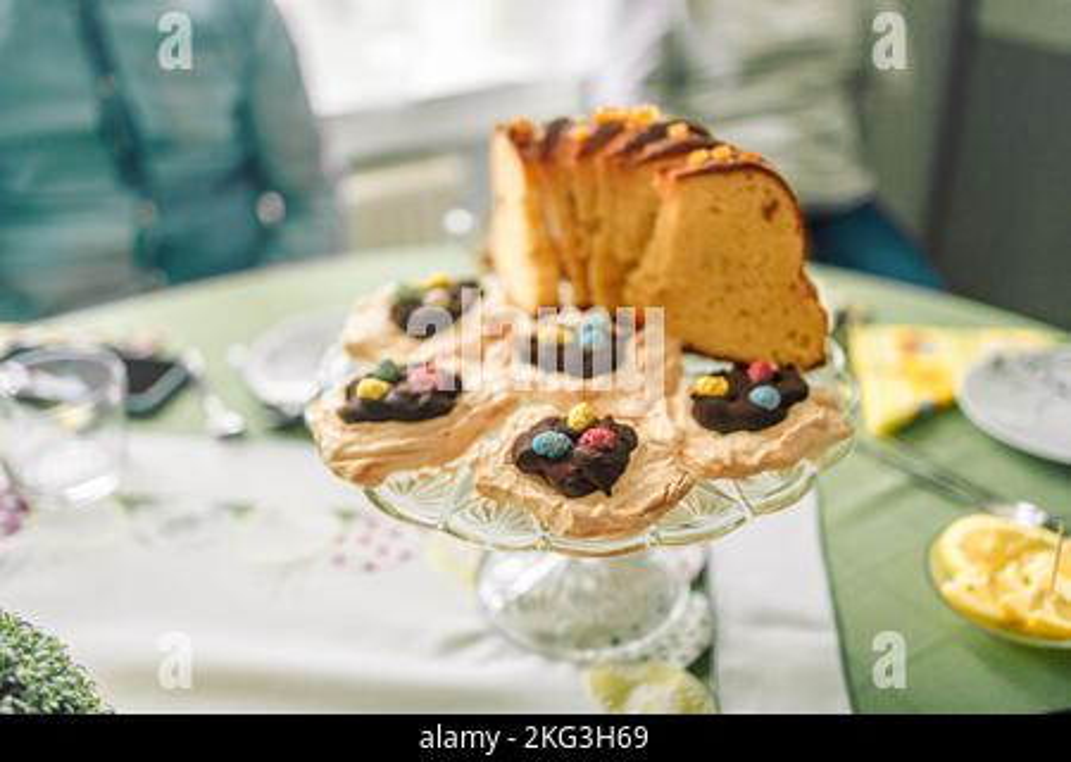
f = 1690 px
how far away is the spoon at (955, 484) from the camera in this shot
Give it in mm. 1003 mm
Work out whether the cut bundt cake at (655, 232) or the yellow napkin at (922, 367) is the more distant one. the yellow napkin
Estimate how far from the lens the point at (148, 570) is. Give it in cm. 96.1 cm
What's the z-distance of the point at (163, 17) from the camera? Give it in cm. 129.8 cm
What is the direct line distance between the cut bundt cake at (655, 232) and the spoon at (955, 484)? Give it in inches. 9.5 in
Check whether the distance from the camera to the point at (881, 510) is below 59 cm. nope
